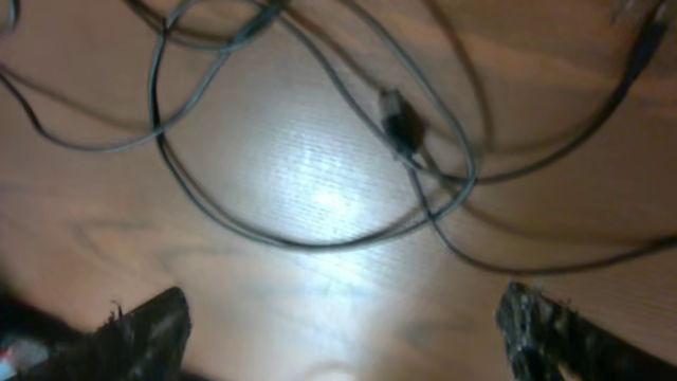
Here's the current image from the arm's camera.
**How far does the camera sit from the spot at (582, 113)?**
18.7 centimeters.

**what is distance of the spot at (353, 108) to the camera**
21.8 centimeters.

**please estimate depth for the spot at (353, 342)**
31.7 centimeters.

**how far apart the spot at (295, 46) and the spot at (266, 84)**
3.2 centimeters.

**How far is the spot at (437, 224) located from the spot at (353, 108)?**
9.9 centimeters.

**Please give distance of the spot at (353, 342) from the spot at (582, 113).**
25.4 centimeters.

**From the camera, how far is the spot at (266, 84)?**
22.6 centimeters.

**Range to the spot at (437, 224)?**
24.1 centimeters.

